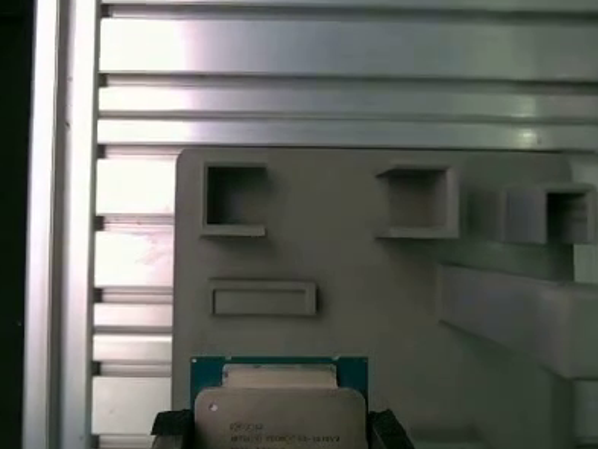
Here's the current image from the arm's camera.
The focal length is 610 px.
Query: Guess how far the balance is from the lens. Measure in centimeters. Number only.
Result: No balance visible
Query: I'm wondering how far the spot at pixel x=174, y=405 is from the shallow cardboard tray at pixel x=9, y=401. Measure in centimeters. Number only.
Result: Not found
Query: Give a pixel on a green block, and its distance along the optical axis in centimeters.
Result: No green block in this image
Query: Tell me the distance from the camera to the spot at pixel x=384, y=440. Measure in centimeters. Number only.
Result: 14.1
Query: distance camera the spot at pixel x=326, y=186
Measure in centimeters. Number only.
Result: 33.3
